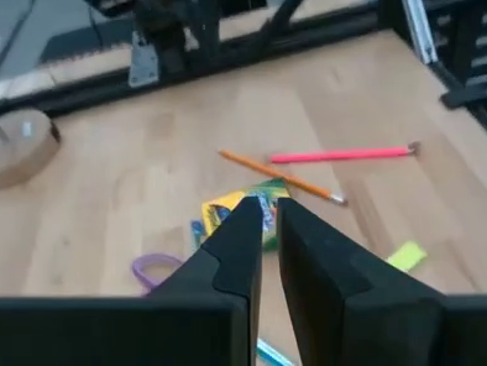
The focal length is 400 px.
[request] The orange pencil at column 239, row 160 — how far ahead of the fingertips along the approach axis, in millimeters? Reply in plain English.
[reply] 381 mm more.
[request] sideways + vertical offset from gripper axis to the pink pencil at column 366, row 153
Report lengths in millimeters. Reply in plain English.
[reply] Aligning the claw with the pink pencil at column 366, row 153 in the gripper's own frame takes 148 mm to the right and 115 mm down.
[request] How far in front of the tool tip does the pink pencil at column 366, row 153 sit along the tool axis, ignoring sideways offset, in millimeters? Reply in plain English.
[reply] About 350 mm.
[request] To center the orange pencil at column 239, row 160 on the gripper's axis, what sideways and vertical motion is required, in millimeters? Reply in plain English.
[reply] It's 4 mm to the left and 136 mm down in the gripper's frame.
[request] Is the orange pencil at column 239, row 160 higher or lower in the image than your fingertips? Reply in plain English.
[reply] In the image, the orange pencil at column 239, row 160 appears higher than the fingertips.
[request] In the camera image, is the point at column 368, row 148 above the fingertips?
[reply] Yes.
